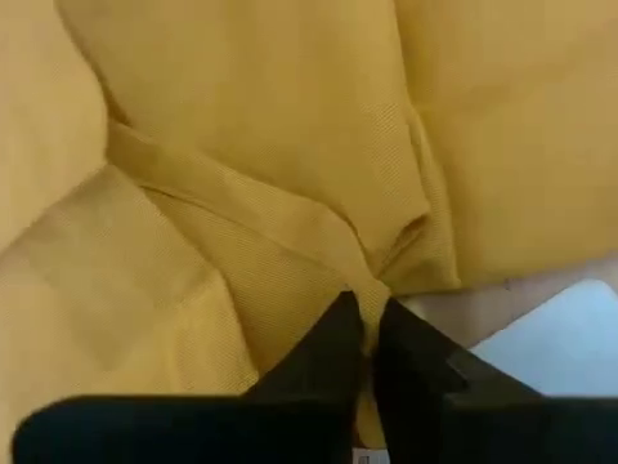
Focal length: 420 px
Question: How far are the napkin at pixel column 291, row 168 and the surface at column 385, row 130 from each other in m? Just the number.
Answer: 0.028

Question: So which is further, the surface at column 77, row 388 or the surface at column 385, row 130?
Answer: surface at column 77, row 388

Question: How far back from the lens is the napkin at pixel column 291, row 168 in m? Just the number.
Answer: 0.119

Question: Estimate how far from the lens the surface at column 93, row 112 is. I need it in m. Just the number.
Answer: 0.130

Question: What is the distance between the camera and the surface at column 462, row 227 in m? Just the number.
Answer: 0.111

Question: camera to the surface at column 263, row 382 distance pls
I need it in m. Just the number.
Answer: 0.061

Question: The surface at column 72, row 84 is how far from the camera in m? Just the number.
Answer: 0.134

